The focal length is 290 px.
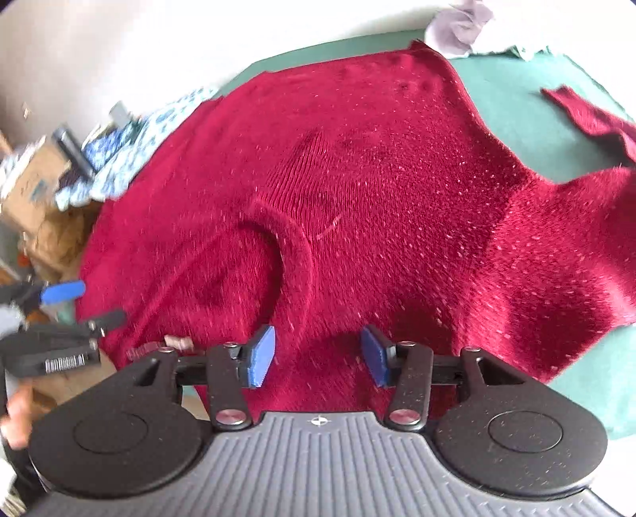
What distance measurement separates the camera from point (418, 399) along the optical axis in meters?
0.062

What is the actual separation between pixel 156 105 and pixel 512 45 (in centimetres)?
104.6

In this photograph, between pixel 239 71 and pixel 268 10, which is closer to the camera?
pixel 268 10

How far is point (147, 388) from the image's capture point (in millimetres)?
61

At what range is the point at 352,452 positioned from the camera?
0.046m

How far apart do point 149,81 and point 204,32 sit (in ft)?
0.925

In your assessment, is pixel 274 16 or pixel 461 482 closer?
pixel 461 482

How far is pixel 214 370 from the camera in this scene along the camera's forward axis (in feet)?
0.243

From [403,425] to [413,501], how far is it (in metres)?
0.020

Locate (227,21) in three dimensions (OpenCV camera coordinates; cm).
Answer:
(-24.0, -65.3, 59.7)

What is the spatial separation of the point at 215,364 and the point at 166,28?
981 mm

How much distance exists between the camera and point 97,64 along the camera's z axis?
67.5cm

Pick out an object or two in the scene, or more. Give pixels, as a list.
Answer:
- sweater (397, 179)

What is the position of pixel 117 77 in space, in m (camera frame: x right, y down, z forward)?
(-0.703, -0.648, 0.733)

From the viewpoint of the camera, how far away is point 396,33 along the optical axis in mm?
562

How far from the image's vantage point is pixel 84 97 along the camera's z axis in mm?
790

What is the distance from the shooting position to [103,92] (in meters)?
0.779
